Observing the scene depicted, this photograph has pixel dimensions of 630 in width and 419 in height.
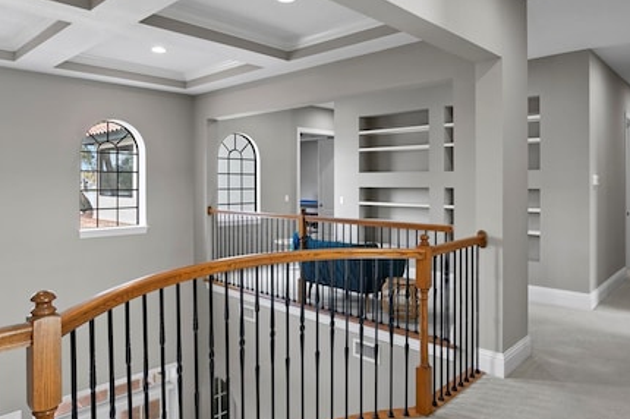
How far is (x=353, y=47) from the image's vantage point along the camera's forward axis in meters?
4.31

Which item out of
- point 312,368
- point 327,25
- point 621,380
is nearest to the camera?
point 621,380

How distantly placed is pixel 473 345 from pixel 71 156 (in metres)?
4.79

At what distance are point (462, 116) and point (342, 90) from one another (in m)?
1.29

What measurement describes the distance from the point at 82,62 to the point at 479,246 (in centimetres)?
460

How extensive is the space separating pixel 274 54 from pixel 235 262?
3.08m

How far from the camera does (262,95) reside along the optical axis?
5.69 m

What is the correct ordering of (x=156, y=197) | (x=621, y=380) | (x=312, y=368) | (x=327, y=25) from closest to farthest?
1. (x=621, y=380)
2. (x=327, y=25)
3. (x=312, y=368)
4. (x=156, y=197)

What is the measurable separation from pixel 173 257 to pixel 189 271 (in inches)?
192

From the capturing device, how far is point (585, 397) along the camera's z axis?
2978 millimetres

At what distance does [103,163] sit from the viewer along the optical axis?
20.3 ft

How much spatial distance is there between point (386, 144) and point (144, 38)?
3.67m

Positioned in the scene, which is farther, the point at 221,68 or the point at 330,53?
the point at 221,68

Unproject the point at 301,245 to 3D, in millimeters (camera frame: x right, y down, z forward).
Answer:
(-147, 371, 5122)

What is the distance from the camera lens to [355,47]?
4.31 metres

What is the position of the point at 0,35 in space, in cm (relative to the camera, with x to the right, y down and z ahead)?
(-295, -164, 443)

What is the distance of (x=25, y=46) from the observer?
4471mm

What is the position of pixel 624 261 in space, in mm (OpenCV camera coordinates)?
(4060, 670, 6338)

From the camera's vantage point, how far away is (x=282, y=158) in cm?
861

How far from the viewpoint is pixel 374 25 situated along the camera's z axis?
4.03 meters

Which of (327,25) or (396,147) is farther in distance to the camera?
(396,147)

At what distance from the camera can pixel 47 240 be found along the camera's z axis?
17.9 feet

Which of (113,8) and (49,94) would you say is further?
(49,94)
